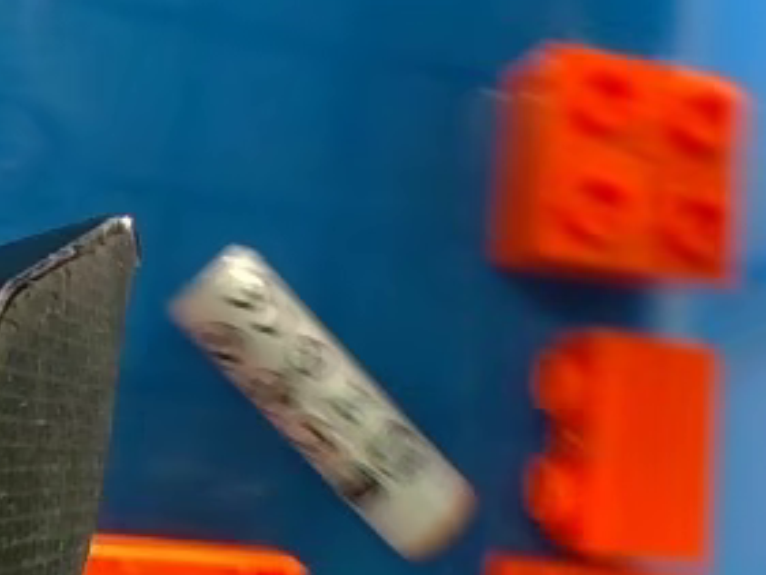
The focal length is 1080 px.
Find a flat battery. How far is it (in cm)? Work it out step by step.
Location: (317, 404)
Edge pixels: (202, 272), (451, 539)
Apparent size = √((451 - 202)² + (539 - 272)²) = 365 px
Physical size ≈ 4.8 cm
Depth = focal length × physical size / apparent size = 1080 × 4.8 / 365 = 14.2 cm
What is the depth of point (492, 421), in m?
0.155
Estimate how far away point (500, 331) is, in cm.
15.9
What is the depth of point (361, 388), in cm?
14.2
